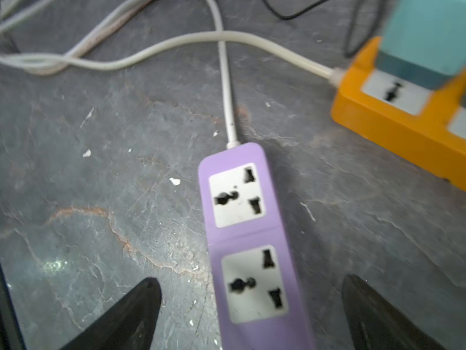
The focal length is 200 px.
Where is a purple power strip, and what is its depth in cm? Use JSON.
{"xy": [282, 332], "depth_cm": 10.2}
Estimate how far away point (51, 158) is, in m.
0.223
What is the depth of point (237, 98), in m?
0.182
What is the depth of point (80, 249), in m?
0.183
